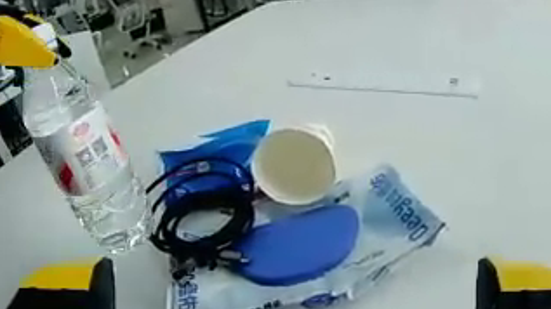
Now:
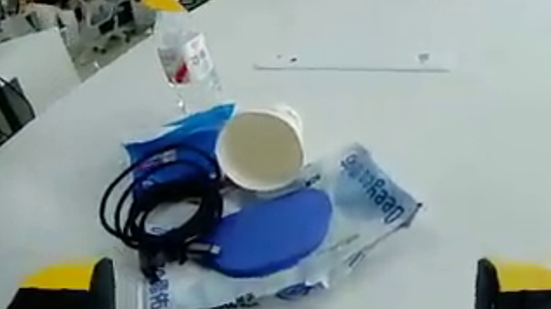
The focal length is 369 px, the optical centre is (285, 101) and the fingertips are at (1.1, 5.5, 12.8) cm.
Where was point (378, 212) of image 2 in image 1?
[403, 230]
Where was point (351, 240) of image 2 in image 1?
[377, 255]
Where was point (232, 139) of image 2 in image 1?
[267, 154]
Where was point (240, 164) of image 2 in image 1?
[275, 178]
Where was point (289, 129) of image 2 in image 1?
[323, 147]
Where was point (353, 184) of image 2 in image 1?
[381, 203]
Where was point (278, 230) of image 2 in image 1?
[307, 242]
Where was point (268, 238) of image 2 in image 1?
[297, 249]
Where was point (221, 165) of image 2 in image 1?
[255, 178]
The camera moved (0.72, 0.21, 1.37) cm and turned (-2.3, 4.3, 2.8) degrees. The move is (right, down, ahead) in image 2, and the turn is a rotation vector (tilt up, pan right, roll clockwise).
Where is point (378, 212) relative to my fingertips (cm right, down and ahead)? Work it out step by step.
In image 1: (403, 230)
Lens distortion: too large to triangulate
Estimated depth ≈ 27.1 cm
Right of the camera ≈ 7.2 cm
Down from the camera ≈ 8.7 cm
Offset = (right, down, depth) − fingertips = (7.2, 8.7, 27.1) − (1.1, 5.5, 12.8) = (6.1, 3.2, 14.3) cm
Between the fingers? no
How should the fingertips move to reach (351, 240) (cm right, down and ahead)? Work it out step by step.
In image 1: (377, 255)
Lens distortion: too large to triangulate
Estimated depth ≈ 25.9 cm
Right of the camera ≈ 5.0 cm
Down from the camera ≈ 10.4 cm
Offset = (right, down, depth) − fingertips = (5.0, 10.4, 25.9) − (1.1, 5.5, 12.8) = (3.9, 4.9, 13.1) cm
Between the fingers? no
